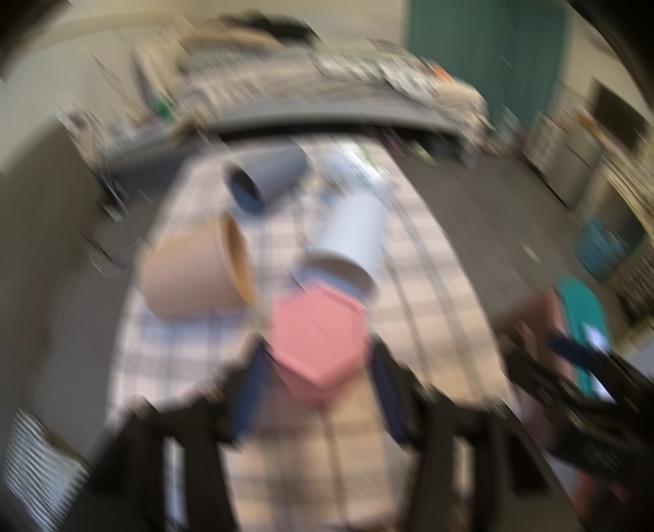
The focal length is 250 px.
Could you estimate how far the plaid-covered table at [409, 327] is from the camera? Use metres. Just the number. 0.221
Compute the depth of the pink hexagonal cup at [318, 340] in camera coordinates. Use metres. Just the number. 0.113
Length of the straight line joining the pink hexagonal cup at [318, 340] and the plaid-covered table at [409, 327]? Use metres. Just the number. 0.139
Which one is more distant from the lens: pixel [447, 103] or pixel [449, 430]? pixel [447, 103]
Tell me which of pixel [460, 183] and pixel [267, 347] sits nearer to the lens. pixel [267, 347]
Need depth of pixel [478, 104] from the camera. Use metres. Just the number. 1.090
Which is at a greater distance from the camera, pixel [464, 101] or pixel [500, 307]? pixel [464, 101]
